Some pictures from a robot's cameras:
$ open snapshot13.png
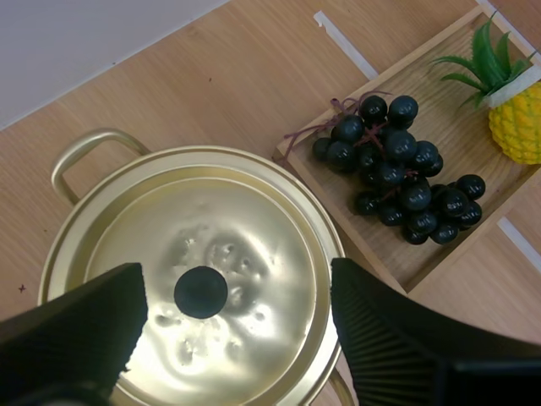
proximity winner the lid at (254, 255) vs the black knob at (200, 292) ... The black knob
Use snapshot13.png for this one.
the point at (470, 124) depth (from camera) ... 30.7 cm
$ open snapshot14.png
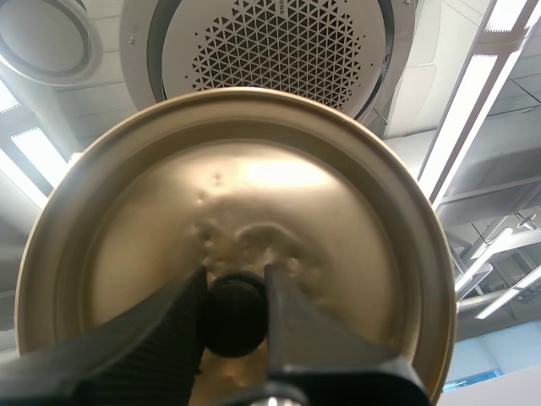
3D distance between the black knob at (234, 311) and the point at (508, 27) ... 161.5 cm
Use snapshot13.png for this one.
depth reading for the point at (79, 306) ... 8.1 cm
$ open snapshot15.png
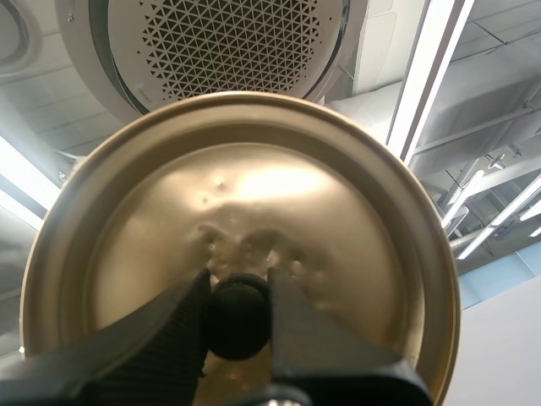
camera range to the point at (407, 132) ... 214.1 cm
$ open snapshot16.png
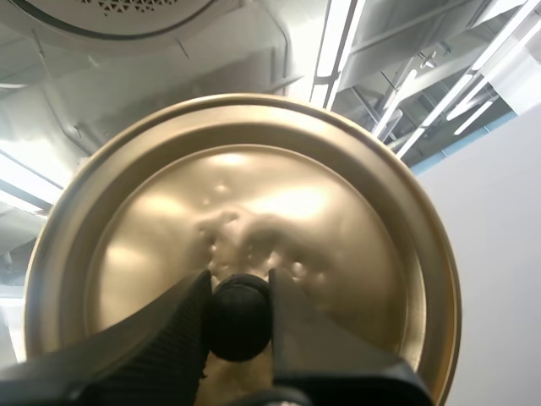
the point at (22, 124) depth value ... 194.6 cm
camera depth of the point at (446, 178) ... 48.1 cm
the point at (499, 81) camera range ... 364.2 cm
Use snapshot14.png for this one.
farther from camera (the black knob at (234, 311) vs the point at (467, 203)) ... The point at (467, 203)
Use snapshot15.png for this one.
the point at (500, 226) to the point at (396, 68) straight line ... 403.0 cm
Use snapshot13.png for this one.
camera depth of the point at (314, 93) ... 30.4 cm
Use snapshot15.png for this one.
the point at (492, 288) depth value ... 563.8 cm
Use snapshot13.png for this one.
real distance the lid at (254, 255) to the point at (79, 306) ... 11.7 cm
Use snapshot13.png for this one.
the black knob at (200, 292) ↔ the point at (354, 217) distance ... 15.7 cm
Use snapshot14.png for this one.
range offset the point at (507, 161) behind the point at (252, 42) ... 146.7 cm
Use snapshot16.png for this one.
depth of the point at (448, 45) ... 353.2 cm
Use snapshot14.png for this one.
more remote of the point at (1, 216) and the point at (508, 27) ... The point at (1, 216)
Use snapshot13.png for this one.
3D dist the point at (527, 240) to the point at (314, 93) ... 23.6 cm
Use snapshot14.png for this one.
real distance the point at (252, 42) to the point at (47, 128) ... 87.9 cm
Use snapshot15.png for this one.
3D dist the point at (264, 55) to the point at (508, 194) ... 479.5 cm
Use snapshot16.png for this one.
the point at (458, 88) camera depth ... 433.1 cm
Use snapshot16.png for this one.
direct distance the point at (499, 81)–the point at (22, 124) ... 444.6 cm
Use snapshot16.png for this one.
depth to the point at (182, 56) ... 208.3 cm
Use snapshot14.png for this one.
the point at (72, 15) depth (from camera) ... 107.1 cm
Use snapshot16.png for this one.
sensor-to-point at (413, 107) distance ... 525.1 cm
